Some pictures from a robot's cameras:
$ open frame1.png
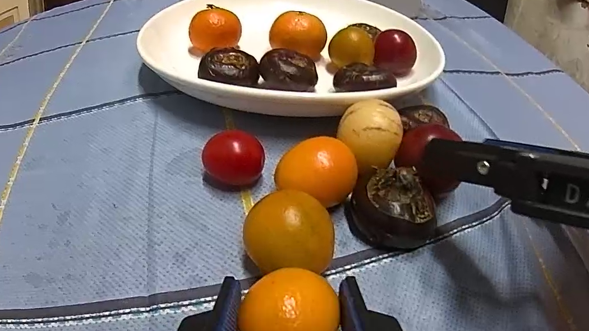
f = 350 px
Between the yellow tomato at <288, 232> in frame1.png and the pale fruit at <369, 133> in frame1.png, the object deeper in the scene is the pale fruit.
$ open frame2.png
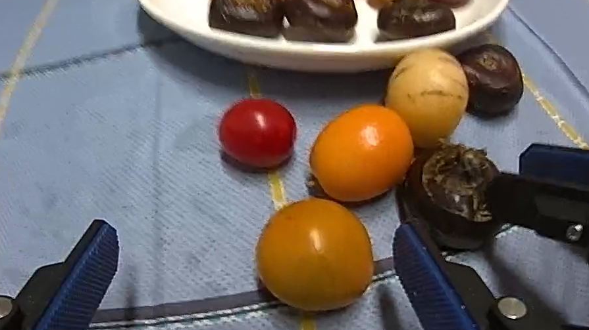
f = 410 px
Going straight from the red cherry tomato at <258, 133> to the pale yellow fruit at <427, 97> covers seven centimetres.
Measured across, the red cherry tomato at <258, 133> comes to three centimetres.
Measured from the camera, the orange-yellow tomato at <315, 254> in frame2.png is eleven centimetres away.
